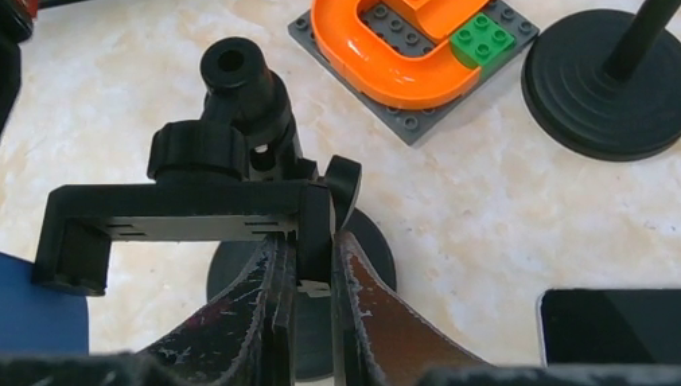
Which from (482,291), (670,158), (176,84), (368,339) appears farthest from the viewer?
(176,84)

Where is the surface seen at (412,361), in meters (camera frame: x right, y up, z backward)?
(0.009, -0.021, -0.074)

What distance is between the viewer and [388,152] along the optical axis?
1.274 feet

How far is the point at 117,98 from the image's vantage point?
0.416 m

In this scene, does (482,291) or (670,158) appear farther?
(670,158)

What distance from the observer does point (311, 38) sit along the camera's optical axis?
41.3 cm

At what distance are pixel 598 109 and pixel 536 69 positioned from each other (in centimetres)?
4.8

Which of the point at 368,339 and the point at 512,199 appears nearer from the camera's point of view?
the point at 368,339

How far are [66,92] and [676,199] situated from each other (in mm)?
423

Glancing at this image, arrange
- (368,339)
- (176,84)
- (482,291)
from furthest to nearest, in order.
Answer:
1. (176,84)
2. (482,291)
3. (368,339)

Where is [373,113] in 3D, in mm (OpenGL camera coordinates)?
(22, 55, -400)

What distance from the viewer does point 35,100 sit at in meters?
0.419

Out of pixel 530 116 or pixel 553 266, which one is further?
pixel 530 116

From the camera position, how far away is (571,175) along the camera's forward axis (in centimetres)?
37.6

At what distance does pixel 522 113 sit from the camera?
0.394 meters

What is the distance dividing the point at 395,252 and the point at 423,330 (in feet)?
0.910

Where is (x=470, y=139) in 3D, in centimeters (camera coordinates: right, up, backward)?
(8.6, 3.6, -38.9)

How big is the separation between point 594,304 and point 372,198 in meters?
0.145

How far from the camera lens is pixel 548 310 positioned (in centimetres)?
34.1

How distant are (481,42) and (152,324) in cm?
27.6

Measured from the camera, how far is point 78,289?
147mm

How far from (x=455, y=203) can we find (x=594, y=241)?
0.283 feet

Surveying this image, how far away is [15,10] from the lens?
91mm
